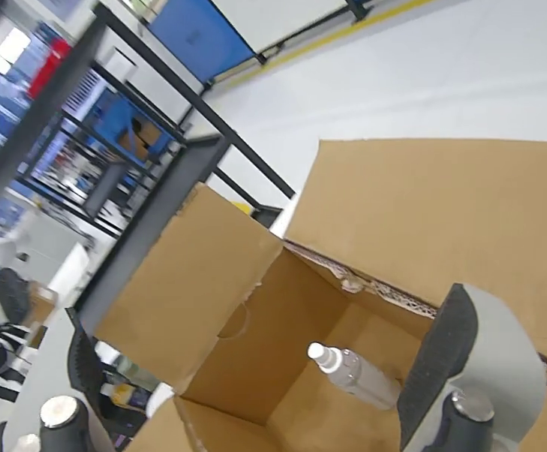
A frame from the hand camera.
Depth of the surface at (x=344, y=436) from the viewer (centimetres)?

Roughly 38.9 cm.

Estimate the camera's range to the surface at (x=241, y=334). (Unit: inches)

About 17.0 in.

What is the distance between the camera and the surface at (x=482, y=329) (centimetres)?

Estimated at 7.8 cm.

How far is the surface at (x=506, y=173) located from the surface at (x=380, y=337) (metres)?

0.265 m

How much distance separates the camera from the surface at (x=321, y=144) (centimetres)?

Somewhere near 43.2 cm.

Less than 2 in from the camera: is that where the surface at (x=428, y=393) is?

no

